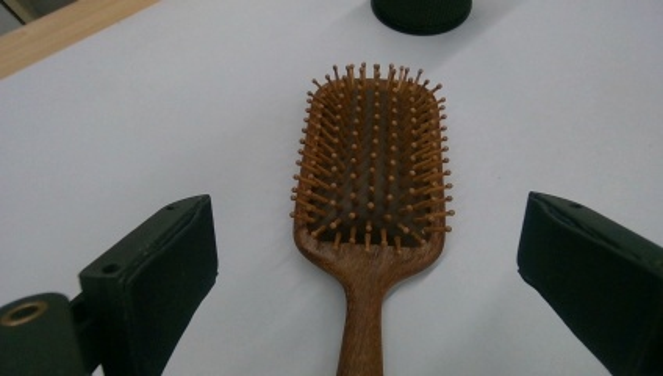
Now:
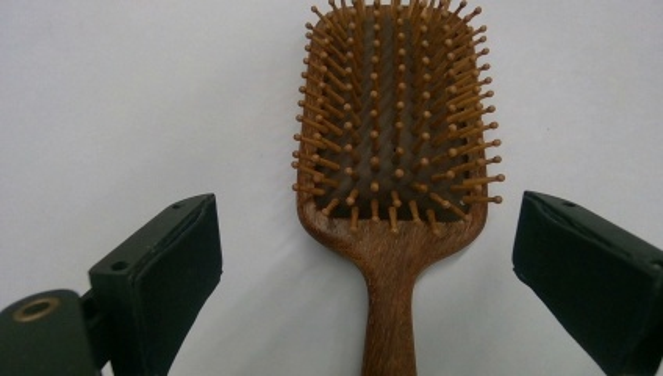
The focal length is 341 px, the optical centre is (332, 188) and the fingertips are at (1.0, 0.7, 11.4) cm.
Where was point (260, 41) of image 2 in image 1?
[271, 103]
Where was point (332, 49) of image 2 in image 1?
[326, 111]
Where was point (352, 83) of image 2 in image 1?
[339, 138]
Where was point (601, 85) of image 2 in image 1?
[542, 145]
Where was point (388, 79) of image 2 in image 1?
[368, 135]
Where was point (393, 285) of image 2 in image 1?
[366, 295]
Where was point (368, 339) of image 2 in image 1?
[344, 339]
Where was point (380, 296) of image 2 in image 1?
[356, 304]
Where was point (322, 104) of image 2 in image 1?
[316, 152]
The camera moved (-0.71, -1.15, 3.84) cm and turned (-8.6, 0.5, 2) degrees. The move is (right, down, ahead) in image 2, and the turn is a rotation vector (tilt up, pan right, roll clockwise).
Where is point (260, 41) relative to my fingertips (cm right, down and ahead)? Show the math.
Same point in image 1: (271, 103)
Lens distortion: small
With the camera's turn undone = (271, 103) rotated by (8.6, -0.5, -2) degrees = (261, 48)
Disparity in y = 48 − 41 = 7 px, too small to triangulate
Depth ≈ 19.4 cm
Right of the camera = (x − centre x) × depth / focal length = (260 − 332) × 19.4 / 341 = -4.1 cm
Down from the camera = (y − centre y) × depth / focal length = (41 − 188) × 19.4 / 341 = -8.4 cm
From the fingertips = (right, down, depth) − fingertips = (-4.1, -8.4, 19.4) − (1.0, 0.7, 11.4) = (-5.1, -9.1, 8.0) cm
Between the fingers? no
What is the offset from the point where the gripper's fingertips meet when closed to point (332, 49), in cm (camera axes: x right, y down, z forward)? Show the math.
Same point in image 1: (326, 111)
Lens distortion: small
With the camera's turn undone = (326, 111) rotated by (8.6, -0.5, -2) degrees = (319, 55)
Disparity in x = 319 − 332 = -13 px
Pixels from centre = 319 − 332 = -13 px
Depth = (focal length × move right − pixels from centre × move ahead) / disparity = (341 × (-0.71) − (-13) × 3.84) / (-13) = (-242.11 − (-49.92)) / (-13) = -192.19 / (-13) = 14.8 cm
Right of the camera = (x − centre x) × depth / focal length = (332 − 332) × 14.8 / 341 = 0.0 cm
Down from the camera = (y − centre y) × depth / focal length = (49 − 188) × 14.8 / 341 = -6.0 cm
From the fingertips = (right, down, depth) − fingertips = (0.0, -6.0, 14.8) − (1.0, 0.7, 11.4) = (-1.0, -6.7, 3.4) cm
Between the fingers? no
